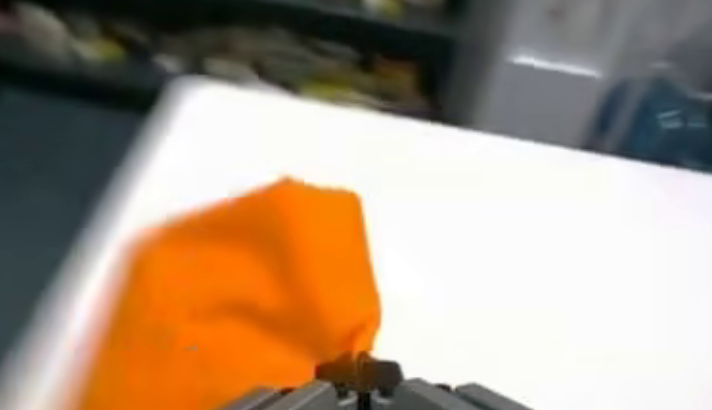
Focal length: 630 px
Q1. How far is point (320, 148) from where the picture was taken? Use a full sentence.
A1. The depth of point (320, 148) is 58.2 cm.

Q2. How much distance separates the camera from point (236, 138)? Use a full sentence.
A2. In camera coordinates, point (236, 138) has a depth of 56.9 cm.

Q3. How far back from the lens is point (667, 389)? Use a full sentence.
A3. Measured from the camera, point (667, 389) is 44.2 cm away.

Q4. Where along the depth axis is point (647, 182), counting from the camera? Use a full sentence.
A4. Relative to the camera, point (647, 182) sits at a depth of 63.9 cm.

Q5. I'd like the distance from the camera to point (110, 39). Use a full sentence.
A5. The camera sees point (110, 39) at a depth of 189.2 cm.

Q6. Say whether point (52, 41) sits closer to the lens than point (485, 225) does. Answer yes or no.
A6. no

